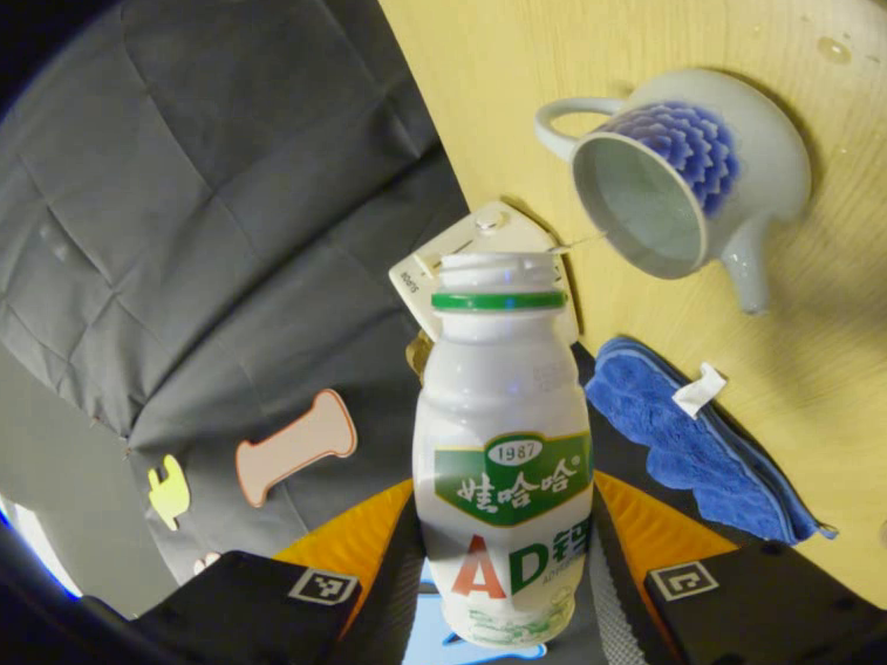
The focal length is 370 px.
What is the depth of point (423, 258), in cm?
39.0
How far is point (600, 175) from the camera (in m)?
0.141
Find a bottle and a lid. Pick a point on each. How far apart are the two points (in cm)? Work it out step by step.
Bottle: pixel (503, 473), depth ≈ 9.3 cm
Lid: pixel (488, 280), depth ≈ 10.1 cm
Offset across the image ≈ 5.9 cm
Depth offset = 10.1 − 9.3 = 0.8 cm
Straight-line distance = √(offset across the image² + depth offset²) = √(5.9² + 0.8²) = 6.0 cm
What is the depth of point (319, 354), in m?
0.689
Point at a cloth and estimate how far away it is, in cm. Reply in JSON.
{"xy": [707, 461], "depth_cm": 31.2}
